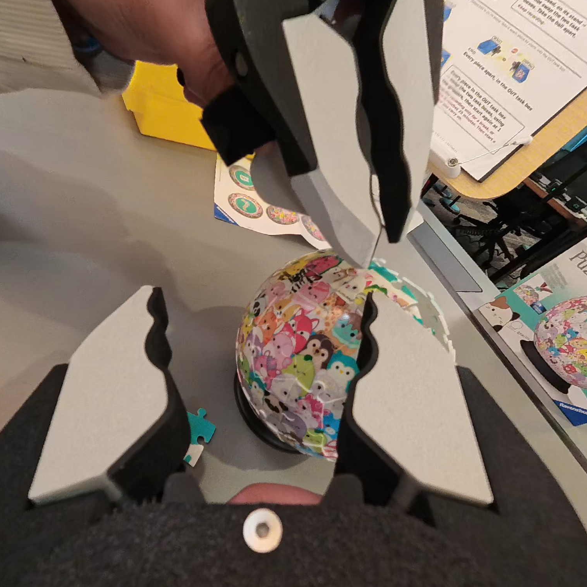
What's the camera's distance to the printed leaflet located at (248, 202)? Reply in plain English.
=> The camera is 39.5 cm from the printed leaflet located at (248, 202).
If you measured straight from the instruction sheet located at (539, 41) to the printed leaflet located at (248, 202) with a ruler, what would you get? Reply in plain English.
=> Best guess: 41.2 cm.
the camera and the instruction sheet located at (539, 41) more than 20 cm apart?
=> yes
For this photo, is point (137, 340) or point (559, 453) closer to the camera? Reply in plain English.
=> Point (137, 340) is closest.
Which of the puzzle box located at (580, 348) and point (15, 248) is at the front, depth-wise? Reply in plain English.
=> Point (15, 248), I think.
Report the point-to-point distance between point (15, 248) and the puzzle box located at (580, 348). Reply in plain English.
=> It comes to 61.1 cm.
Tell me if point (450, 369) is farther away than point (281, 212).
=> no
